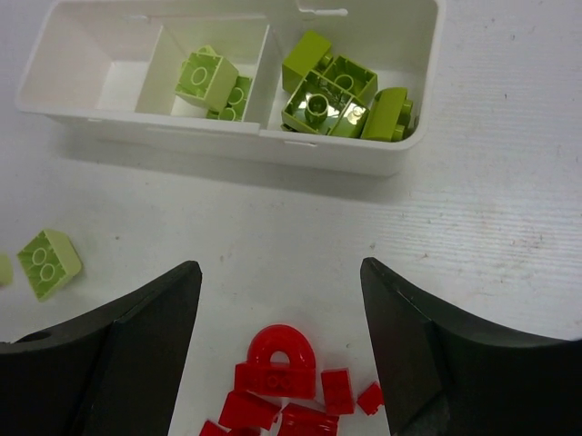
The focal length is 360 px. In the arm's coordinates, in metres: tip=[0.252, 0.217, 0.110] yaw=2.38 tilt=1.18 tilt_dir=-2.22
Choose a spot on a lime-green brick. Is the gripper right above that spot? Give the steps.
Lime-green brick: at (49, 259)
Going straight down, the gripper lands at: (322, 288)
Gap right in the image ≈ -0.204 m
Gap up in the image ≈ 0.028 m
Image right, in the arm's axes = (cos(yaw), sin(yaw)) = (cos(2.38), sin(2.38)) = (-0.724, 0.690)
Image up, in the arm's axes = (-sin(yaw), cos(yaw)) = (-0.690, -0.724)
Move = gap right · image right + gap up · image up = -0.204 · (-0.724, 0.690) + 0.028 · (-0.690, -0.724) = (0.128, -0.161) m
Goal = tip + move = (0.252, 0.217) + (0.128, -0.161) = (0.380, 0.056) m
Length of the move = √(0.128² + (-0.161)²) = 0.206 m
Lined up (within 0.02 m)? 0.206 ≥ 0.02, so no
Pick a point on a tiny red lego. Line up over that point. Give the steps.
Tiny red lego: at (336, 385)
Going straight down, the gripper lands at: (322, 288)
Gap right in the image ≈ 0.007 m
Gap up in the image ≈ -0.057 m
Image right, in the arm's axes = (cos(yaw), sin(yaw)) = (cos(2.38), sin(2.38)) = (-0.724, 0.690)
Image up, in the arm's axes = (-sin(yaw), cos(yaw)) = (-0.690, -0.724)
Move = gap right · image right + gap up · image up = 0.007 · (-0.724, 0.690) + (-0.057) · (-0.690, -0.724) = (0.034, 0.046) m
Goal = tip + move = (0.252, 0.217) + (0.034, 0.046) = (0.286, 0.263) m
Length of the move = √(0.034² + 0.046²) = 0.057 m
Lined up before the move (within 0.02 m)? 0.057 ≥ 0.02, so no
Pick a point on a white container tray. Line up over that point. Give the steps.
White container tray: at (102, 73)
Going straight down, the gripper lands at: (322, 288)
Gap right in the image ≈ -0.186 m
Gap up in the image ≈ 0.194 m
Image right, in the arm's axes = (cos(yaw), sin(yaw)) = (cos(2.38), sin(2.38)) = (-0.724, 0.690)
Image up, in the arm's axes = (-sin(yaw), cos(yaw)) = (-0.690, -0.724)
Move = gap right · image right + gap up · image up = -0.186 · (-0.724, 0.690) + 0.194 · (-0.690, -0.724) = (0.001, -0.269) m
Goal = tip + move = (0.252, 0.217) + (0.001, -0.269) = (0.253, -0.052) m
Length of the move = √(0.001² + (-0.269)²) = 0.269 m
Lined up before the move (within 0.02 m)? 0.269 ≥ 0.02, so no
